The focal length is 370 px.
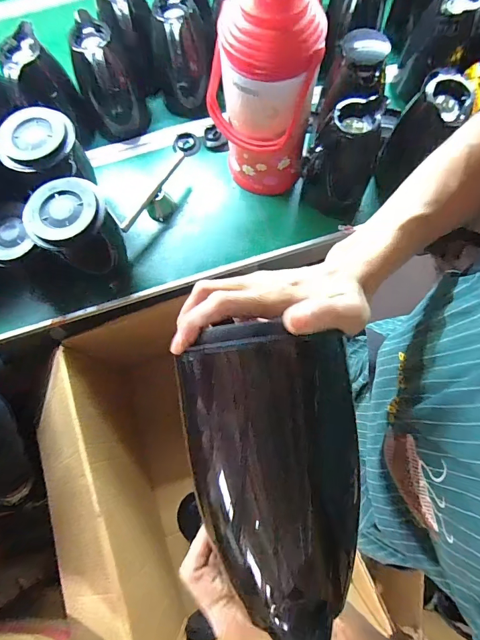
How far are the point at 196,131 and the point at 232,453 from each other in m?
0.78

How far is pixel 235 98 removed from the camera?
2.011 feet

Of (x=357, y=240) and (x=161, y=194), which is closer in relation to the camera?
(x=357, y=240)

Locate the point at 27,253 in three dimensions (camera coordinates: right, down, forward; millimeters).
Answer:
(-375, -116, 660)

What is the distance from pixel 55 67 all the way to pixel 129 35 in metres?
0.16

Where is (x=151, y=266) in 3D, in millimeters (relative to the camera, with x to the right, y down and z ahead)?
(-180, -109, 765)

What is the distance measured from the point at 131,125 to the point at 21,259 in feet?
1.36

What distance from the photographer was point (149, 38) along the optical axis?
774 millimetres

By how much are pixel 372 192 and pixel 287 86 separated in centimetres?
28.6

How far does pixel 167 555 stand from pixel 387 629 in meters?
0.55

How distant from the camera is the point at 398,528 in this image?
14.24 inches

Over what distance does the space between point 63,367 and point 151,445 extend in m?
0.37

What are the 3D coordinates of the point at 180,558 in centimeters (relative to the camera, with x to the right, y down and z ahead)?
(-15.3, 61.0, 95.8)

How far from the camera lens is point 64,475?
77.9 cm

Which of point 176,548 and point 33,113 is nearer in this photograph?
point 33,113

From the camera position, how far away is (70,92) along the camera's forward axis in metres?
0.78

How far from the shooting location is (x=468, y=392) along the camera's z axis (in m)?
0.25

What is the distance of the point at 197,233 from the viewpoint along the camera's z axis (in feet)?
2.56

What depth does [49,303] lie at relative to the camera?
76.5 cm

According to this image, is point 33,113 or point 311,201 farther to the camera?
point 311,201

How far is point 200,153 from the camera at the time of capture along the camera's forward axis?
83.5 centimetres

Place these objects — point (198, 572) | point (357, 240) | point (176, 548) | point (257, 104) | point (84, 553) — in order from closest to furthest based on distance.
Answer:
point (198, 572) < point (357, 240) < point (257, 104) < point (84, 553) < point (176, 548)

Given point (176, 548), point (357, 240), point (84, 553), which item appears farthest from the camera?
point (176, 548)
